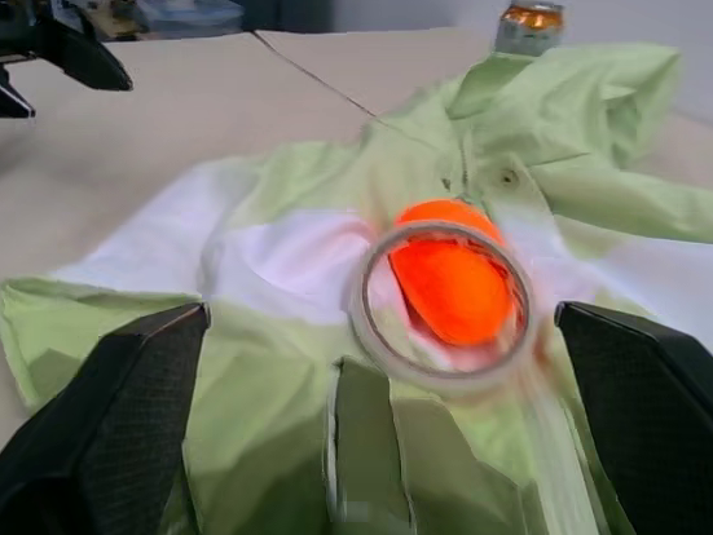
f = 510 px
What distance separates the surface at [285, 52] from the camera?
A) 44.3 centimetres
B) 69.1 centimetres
B) 69.1 centimetres
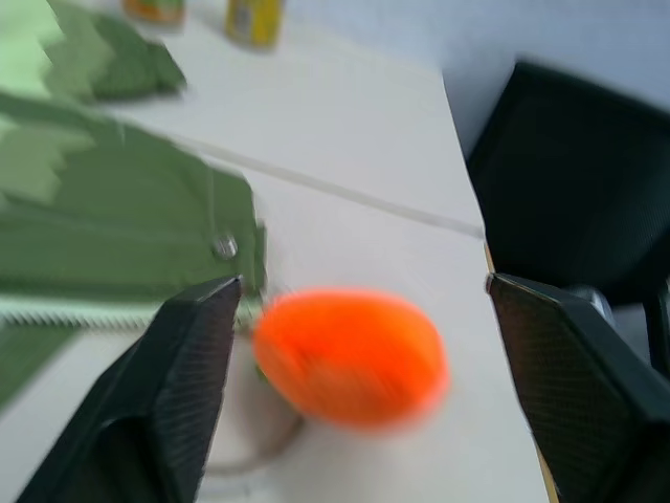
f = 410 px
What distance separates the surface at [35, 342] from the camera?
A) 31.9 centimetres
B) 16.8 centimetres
B) 16.8 centimetres
